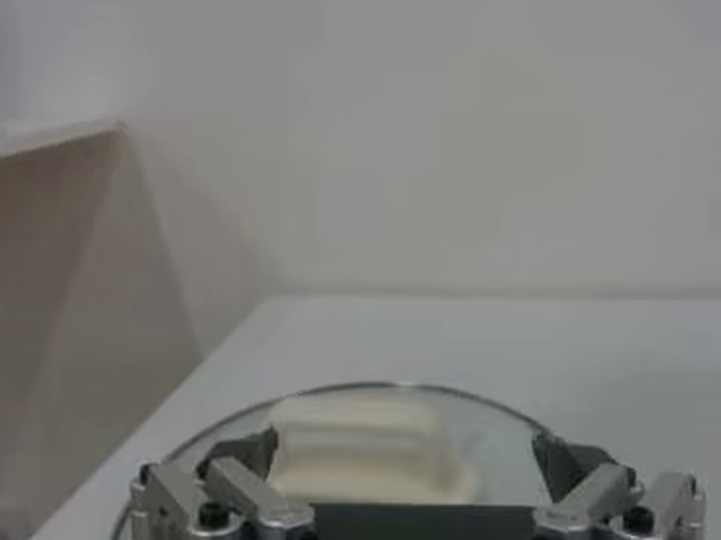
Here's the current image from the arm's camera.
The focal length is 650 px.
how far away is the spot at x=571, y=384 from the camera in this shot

48.8 centimetres

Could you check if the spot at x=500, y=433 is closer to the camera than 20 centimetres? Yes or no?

no

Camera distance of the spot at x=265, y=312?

67.1 centimetres

